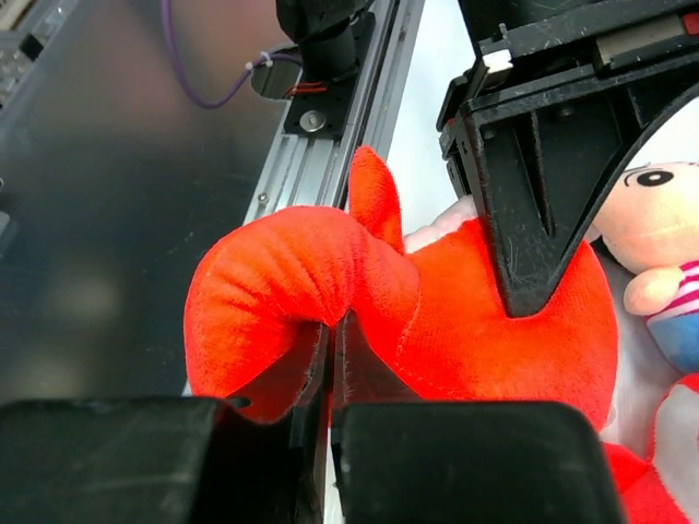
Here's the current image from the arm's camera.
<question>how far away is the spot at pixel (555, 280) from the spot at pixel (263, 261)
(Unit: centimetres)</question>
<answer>10.7 centimeters.</answer>
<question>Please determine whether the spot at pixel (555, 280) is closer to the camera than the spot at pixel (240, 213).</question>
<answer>Yes.</answer>
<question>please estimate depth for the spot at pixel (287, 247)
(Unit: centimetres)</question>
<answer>12.3 centimeters.</answer>
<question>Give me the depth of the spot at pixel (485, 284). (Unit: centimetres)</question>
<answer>16.1 centimeters.</answer>
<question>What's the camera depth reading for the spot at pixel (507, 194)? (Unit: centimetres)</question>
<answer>15.9 centimeters.</answer>
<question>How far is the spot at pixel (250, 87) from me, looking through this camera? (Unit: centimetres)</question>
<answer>52.9 centimeters.</answer>
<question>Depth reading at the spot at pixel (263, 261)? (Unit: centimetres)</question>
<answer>12.0 centimeters.</answer>
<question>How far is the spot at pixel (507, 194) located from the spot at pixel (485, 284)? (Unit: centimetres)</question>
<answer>3.4 centimeters.</answer>
